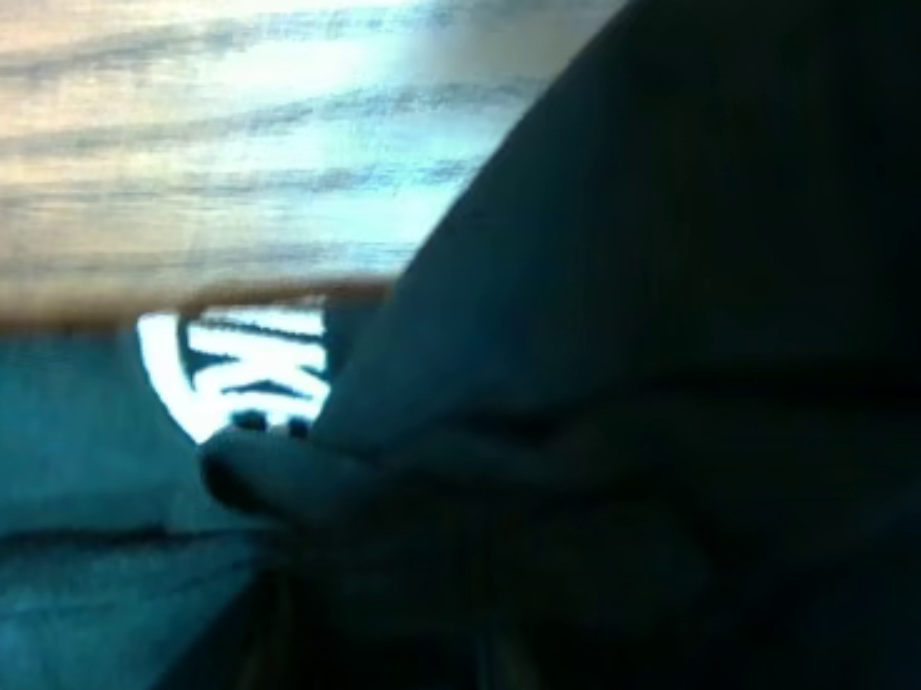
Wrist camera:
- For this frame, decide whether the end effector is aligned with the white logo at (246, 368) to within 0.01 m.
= no
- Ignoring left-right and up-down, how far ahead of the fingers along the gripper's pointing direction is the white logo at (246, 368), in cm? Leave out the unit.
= 1.6
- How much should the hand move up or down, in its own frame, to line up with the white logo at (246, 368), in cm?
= up 2.4
